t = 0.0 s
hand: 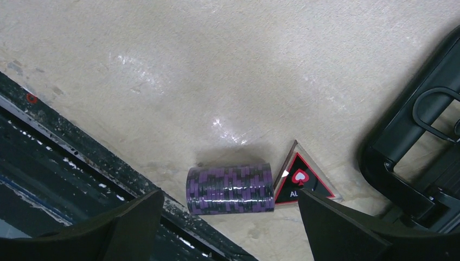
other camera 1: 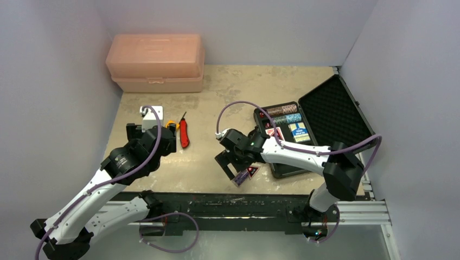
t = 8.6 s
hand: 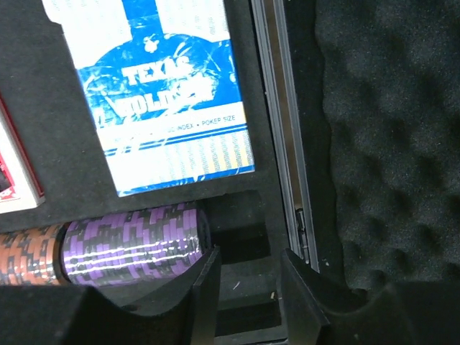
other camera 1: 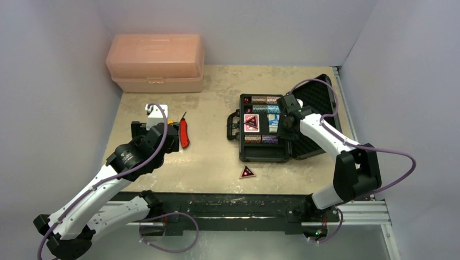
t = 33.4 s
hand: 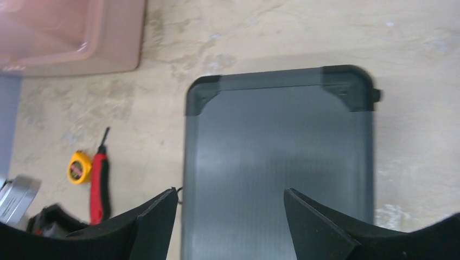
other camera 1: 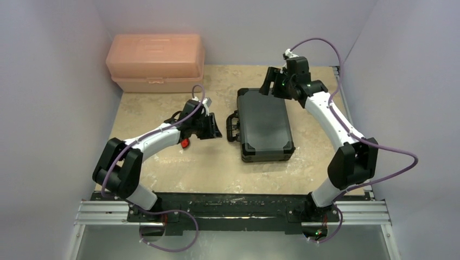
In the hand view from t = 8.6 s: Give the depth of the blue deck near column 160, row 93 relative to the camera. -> Roughly 132mm.
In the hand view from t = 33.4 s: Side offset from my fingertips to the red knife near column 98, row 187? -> Estimate: 258mm left.
